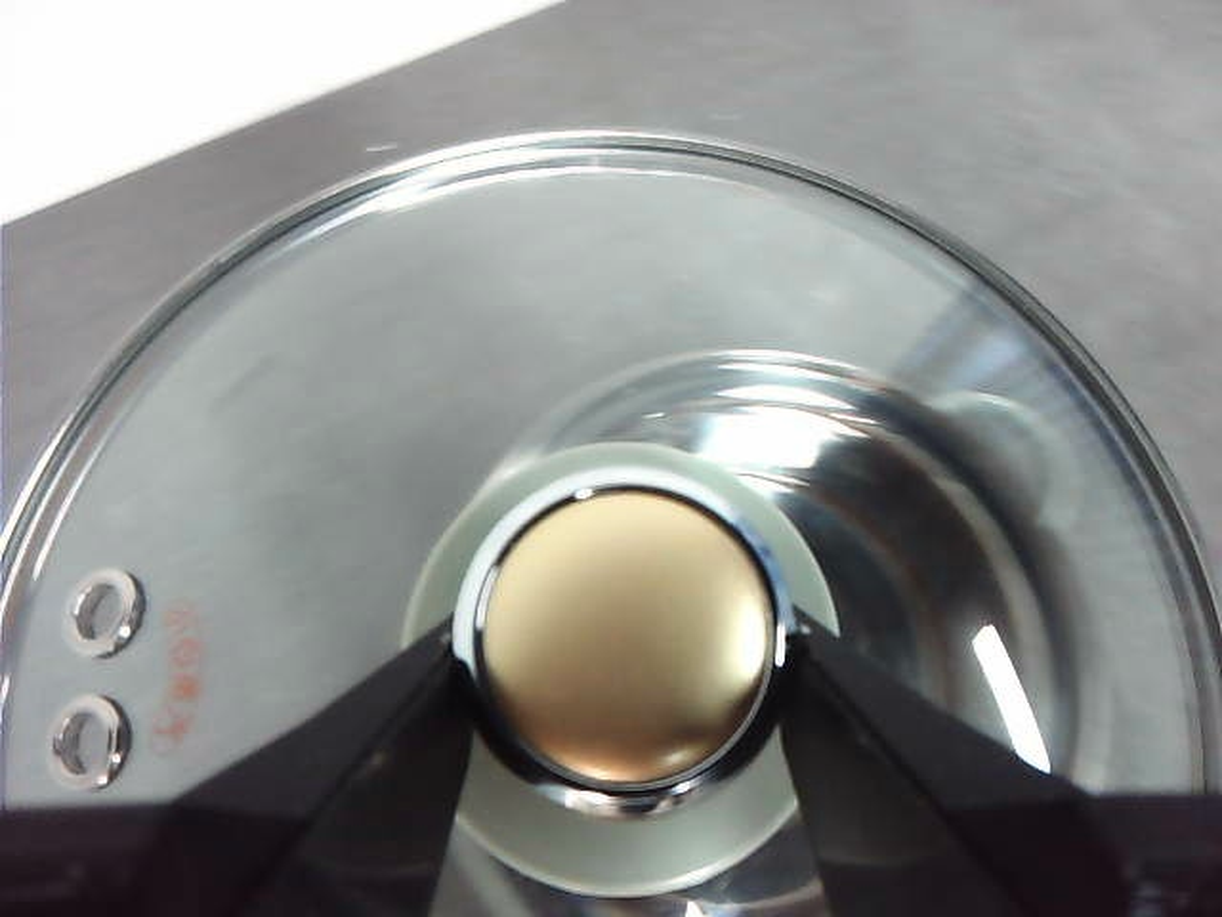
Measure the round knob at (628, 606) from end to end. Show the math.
Actual span ≈ 3.6 cm
Edges: (628, 491), (628, 784)
Span in the image = 784 - 491 = 293 px
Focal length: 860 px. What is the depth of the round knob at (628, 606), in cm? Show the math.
Distance from the camera = focal length * actual span / span in the image = 860 * 3.6 / 293 = 10.6 cm
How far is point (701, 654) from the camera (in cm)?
10.7
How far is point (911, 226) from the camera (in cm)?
19.5
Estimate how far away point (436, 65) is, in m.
0.58
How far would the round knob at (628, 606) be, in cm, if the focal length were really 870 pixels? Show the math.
Distance from the camera = focal length * actual span / span in the image = 870 * 3.6 / 293 = 10.7 cm
